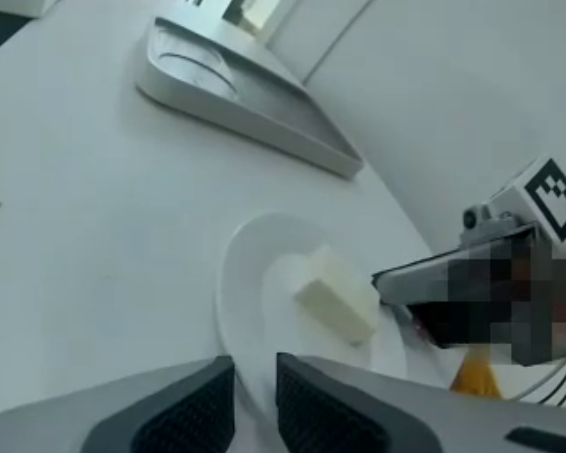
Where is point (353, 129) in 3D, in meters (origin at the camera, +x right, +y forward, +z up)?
(0.208, 0.747, 0.279)

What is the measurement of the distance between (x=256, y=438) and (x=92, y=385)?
7.2cm

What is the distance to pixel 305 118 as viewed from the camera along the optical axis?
1.389ft

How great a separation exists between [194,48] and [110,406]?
1.306ft

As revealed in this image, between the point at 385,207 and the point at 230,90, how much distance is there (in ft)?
0.982

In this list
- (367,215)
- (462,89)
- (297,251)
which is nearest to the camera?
(297,251)

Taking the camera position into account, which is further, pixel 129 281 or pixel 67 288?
pixel 129 281

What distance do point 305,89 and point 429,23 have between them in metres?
0.429

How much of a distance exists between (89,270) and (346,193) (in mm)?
310

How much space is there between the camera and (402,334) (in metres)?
0.227

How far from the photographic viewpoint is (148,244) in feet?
0.413

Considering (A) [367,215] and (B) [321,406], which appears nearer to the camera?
(B) [321,406]

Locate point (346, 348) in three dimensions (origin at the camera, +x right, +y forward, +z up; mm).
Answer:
(40, 155, -74)

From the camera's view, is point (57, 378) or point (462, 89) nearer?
point (57, 378)

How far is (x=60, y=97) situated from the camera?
14.1 cm

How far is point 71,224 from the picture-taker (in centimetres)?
10.3

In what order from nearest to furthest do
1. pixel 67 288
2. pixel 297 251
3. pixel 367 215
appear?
pixel 67 288 < pixel 297 251 < pixel 367 215

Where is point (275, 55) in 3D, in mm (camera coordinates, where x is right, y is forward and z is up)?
(-13, 941, 670)

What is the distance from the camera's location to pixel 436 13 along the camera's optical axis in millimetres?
563

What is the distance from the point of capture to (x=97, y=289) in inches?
3.77

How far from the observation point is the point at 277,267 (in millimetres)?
170

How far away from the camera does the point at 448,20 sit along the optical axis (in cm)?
54.5

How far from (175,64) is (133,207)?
200mm
